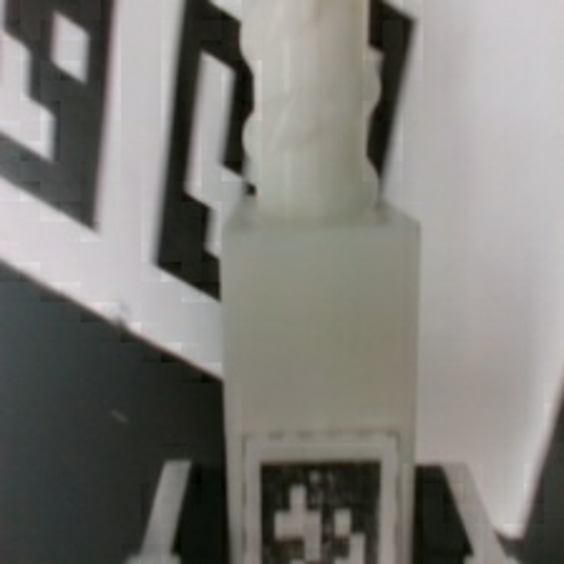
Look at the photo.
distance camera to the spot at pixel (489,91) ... 3 in
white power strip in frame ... false
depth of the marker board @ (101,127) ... 3 in
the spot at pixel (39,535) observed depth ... 4 in
